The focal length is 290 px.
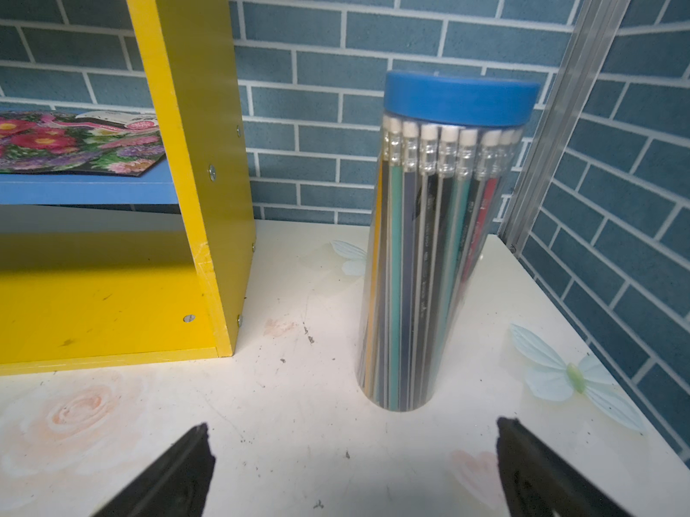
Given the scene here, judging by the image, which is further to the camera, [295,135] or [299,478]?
[295,135]

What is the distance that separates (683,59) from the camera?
0.28 meters

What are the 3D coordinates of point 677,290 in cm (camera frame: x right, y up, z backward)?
(31.4, -2.8, -27.2)

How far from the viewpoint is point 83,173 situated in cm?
17.0

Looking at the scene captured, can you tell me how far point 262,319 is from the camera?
0.960 feet

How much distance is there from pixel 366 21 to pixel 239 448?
446 mm

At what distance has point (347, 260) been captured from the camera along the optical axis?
1.276 feet

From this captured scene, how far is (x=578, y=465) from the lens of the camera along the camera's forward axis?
199 millimetres

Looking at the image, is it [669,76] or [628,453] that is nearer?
[628,453]

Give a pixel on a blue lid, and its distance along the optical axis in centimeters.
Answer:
(461,100), 11.4 centimeters

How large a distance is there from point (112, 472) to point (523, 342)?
348mm

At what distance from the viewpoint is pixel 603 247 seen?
0.35 m

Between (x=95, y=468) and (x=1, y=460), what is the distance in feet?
0.20

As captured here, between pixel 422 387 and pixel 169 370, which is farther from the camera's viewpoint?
pixel 169 370

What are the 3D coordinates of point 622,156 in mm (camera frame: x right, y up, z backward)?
(317, 109, -335)

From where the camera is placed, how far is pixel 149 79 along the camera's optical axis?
151mm

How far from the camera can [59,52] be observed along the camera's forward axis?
39.1 centimetres

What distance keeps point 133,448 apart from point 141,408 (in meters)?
0.03
